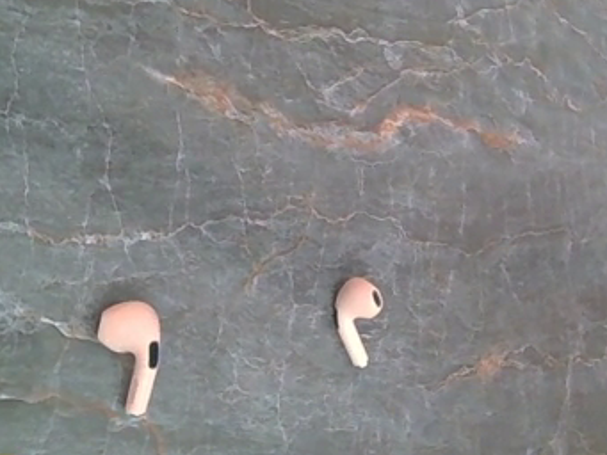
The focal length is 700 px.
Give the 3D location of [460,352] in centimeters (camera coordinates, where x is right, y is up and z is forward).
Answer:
(6.6, -5.3, 28.9)

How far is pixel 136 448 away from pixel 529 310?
190 mm

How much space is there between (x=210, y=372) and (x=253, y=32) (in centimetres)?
11.3

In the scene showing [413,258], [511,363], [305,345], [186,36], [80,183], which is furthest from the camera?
[511,363]

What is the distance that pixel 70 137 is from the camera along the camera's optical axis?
202 millimetres

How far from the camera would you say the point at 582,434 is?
33.8 cm

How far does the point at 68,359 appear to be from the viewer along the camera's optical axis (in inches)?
7.84

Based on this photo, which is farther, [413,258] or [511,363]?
[511,363]

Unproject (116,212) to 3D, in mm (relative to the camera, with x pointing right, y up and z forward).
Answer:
(-54, 4, 209)

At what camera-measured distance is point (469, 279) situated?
0.965 feet

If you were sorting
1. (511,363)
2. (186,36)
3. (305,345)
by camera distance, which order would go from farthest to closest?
1. (511,363)
2. (305,345)
3. (186,36)

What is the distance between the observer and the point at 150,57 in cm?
21.7

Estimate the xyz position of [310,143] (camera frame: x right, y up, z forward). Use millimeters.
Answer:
(3, 30, 250)

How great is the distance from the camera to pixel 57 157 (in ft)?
0.657

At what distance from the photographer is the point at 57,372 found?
19.7cm

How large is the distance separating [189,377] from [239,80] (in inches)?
3.81

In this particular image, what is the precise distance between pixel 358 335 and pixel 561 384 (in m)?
0.132

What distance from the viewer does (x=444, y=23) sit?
0.959 ft

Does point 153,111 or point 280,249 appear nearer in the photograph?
point 153,111

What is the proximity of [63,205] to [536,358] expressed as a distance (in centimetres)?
22.1

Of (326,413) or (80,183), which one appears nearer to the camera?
(80,183)

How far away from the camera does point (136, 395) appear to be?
202mm

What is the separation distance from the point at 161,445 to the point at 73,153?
3.51 inches
